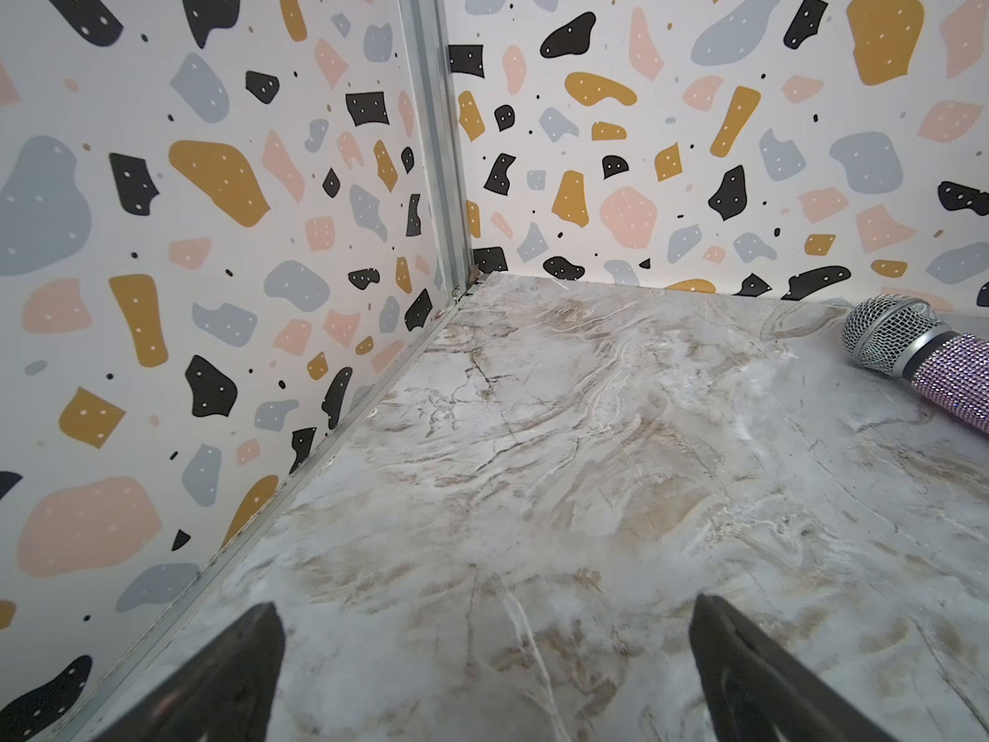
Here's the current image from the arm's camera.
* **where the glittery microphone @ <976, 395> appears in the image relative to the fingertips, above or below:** Above
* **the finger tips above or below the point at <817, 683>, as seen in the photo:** Above
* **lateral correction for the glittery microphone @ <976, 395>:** Right
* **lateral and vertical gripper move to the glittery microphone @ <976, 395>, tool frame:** 28.7 cm to the right, 2.3 cm down
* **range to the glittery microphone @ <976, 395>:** 24.3 cm
